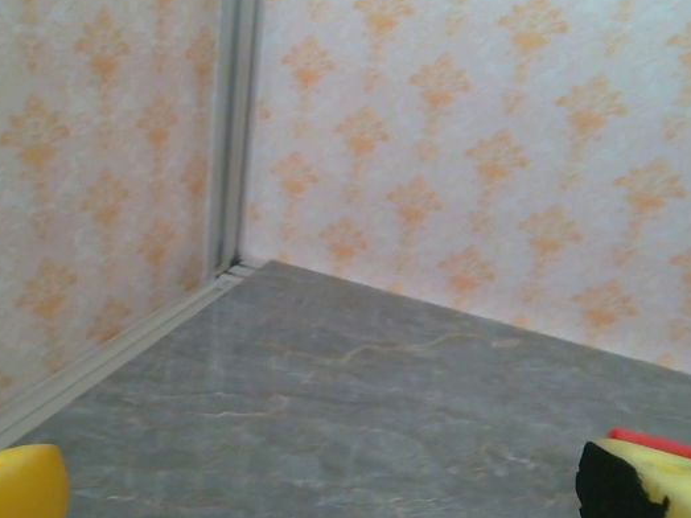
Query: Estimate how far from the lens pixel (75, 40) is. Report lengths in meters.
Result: approx. 0.37 m
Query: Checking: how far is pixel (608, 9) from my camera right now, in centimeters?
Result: approx. 48 cm
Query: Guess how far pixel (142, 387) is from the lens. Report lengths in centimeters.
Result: approx. 36 cm
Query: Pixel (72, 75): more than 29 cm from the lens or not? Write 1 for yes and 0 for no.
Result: 1
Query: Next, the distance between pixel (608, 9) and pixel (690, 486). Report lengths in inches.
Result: approx. 20 in
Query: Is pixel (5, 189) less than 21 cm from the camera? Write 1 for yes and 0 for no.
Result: 0
